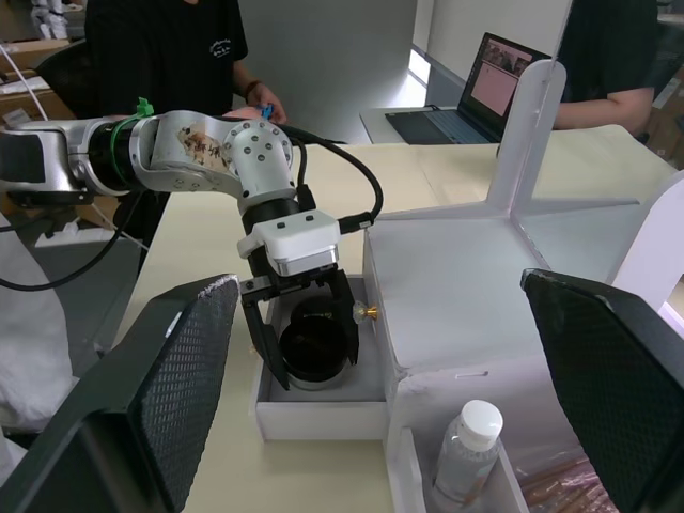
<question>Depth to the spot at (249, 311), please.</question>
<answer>It's roughly 308 mm from the lens.</answer>
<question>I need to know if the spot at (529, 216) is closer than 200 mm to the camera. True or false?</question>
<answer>false</answer>
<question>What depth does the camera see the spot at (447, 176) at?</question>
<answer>The depth is 687 mm.</answer>
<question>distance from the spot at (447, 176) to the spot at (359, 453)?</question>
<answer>I get 481 mm.</answer>
